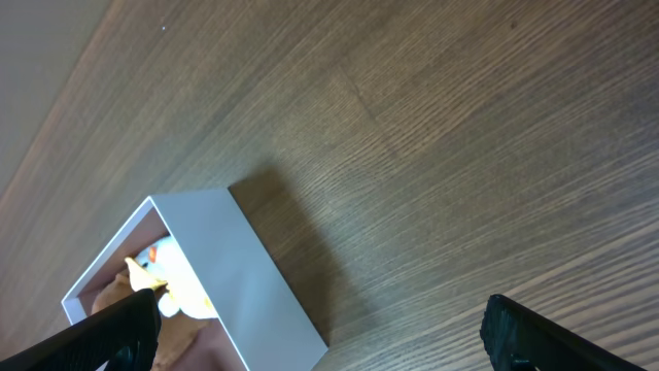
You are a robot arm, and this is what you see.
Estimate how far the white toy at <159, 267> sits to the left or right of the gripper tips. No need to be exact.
About 0.16 meters left, I think.
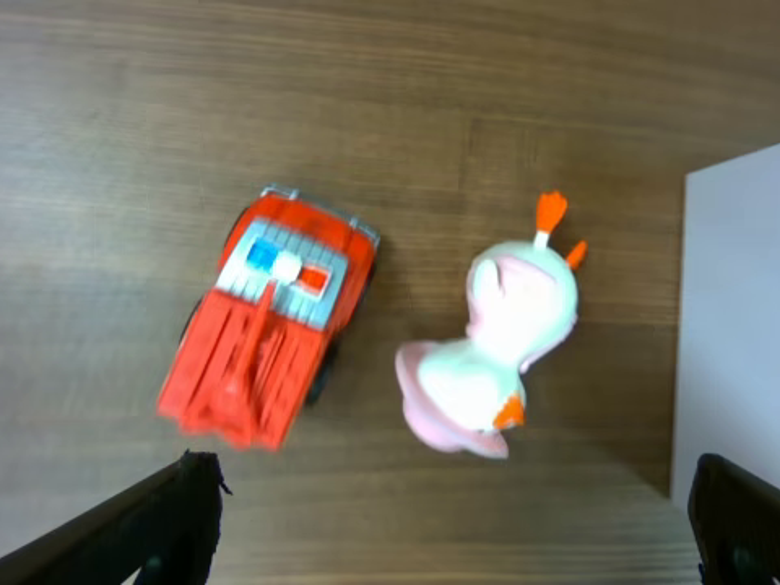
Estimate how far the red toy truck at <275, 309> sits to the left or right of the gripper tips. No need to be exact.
About 0.06 meters left, I think.
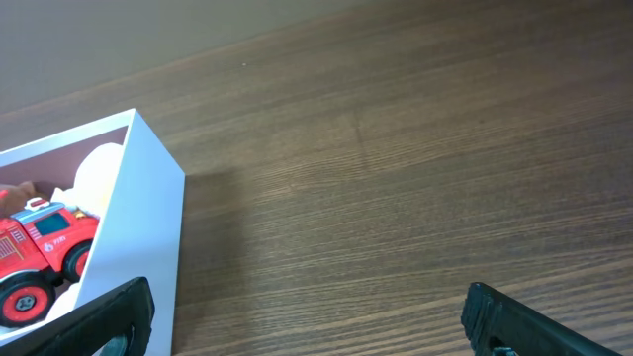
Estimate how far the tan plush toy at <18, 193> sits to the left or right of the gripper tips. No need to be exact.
About 0.28 meters left, I think.
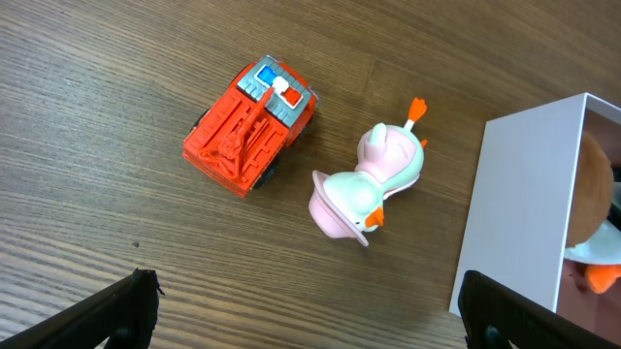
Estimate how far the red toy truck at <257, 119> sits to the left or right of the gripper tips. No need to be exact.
About 0.03 meters left, I think.
